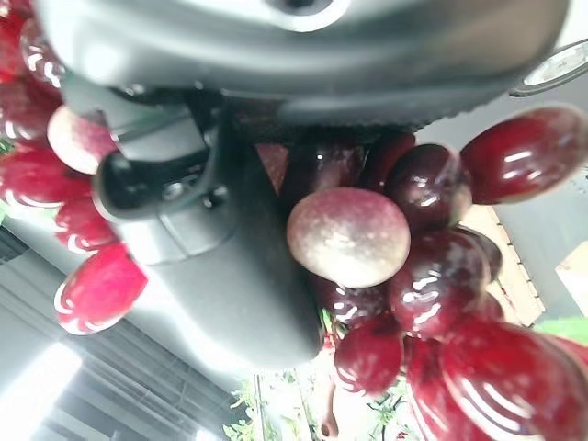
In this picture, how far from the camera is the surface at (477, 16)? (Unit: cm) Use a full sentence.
The distance between the lens and the surface at (477, 16) is 4.1 cm.

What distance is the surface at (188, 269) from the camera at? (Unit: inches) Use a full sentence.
From the lens, the surface at (188, 269) is about 2.5 in away.

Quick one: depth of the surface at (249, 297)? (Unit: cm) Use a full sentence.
Along the camera's viewing axis, the surface at (249, 297) is 6.9 cm out.

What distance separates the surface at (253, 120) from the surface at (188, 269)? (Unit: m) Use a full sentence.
The real-world distance between the surface at (253, 120) and the surface at (188, 269) is approximately 0.038 m.

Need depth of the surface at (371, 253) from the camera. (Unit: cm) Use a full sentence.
The range from the camera to the surface at (371, 253) is 6.4 cm.

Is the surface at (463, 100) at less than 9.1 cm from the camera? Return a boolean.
true

